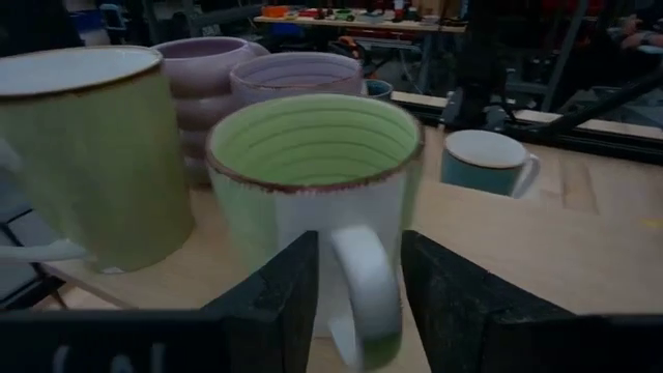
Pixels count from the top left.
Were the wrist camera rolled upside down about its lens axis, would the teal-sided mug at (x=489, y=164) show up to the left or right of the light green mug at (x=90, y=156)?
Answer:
Left.
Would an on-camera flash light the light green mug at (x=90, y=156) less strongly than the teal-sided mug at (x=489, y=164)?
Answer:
No.
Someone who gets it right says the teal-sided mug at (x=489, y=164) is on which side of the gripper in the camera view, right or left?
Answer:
Right.
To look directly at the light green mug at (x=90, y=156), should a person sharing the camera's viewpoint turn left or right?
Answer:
Left.
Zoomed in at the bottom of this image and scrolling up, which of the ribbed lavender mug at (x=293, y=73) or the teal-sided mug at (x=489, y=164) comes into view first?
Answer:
The teal-sided mug.
